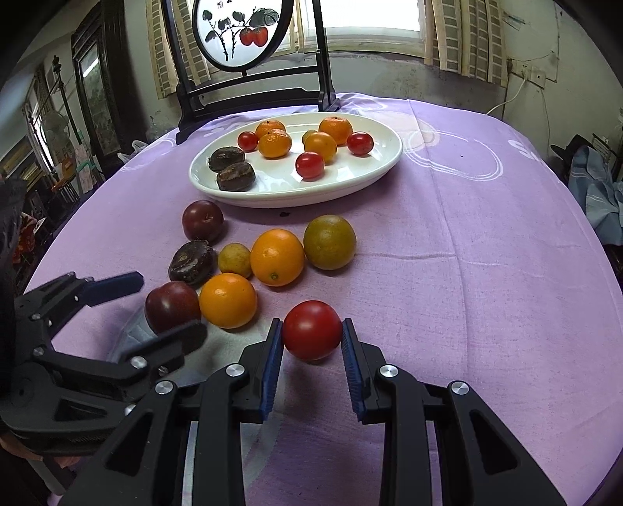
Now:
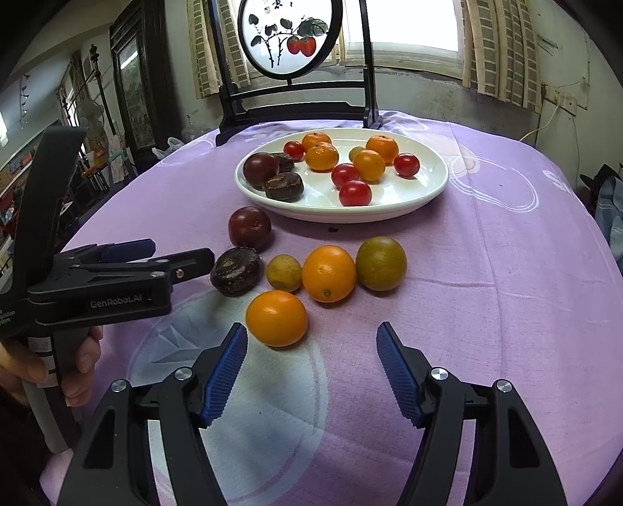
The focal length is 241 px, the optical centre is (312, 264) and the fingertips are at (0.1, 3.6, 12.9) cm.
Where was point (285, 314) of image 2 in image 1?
[234, 296]
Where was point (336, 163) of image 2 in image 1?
[288, 148]
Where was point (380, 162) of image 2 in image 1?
[331, 143]
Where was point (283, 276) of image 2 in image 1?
[232, 264]
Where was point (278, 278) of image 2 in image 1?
[228, 266]
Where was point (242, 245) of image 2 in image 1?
[195, 239]
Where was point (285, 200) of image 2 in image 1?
[238, 190]
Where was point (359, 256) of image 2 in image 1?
[305, 237]
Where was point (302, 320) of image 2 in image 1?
[251, 302]
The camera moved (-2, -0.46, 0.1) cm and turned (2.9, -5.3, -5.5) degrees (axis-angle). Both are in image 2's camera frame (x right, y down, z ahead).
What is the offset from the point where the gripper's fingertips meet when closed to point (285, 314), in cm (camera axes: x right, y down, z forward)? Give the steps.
Same point in image 1: (234, 296)
Lens distortion: too large to triangulate
Depth by eye ≈ 13.3 cm
Right of the camera = (x - centre x) × depth / focal length = (285 - 312) × 13.3 / 241 = -1.5 cm
Down from the camera = (y - centre y) × depth / focal length = (314 - 264) × 13.3 / 241 = 2.8 cm
Offset = (right, down, depth) - fingertips = (-1.5, 2.8, 13.3) - (0.1, 3.6, 12.9) = (-1.6, -0.8, 0.4) cm
Between the fingers? maybe
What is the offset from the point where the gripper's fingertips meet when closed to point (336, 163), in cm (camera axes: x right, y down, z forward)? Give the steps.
Same point in image 1: (288, 148)
Lens distortion: too large to triangulate
Depth by eye ≈ 28.5 cm
Right of the camera ≈ 3.0 cm
Down from the camera ≈ -12.9 cm
Offset = (right, down, depth) - fingertips = (3.0, -12.9, 28.5) - (0.1, 3.6, 12.9) = (2.9, -16.5, 15.6) cm
Between the fingers? no
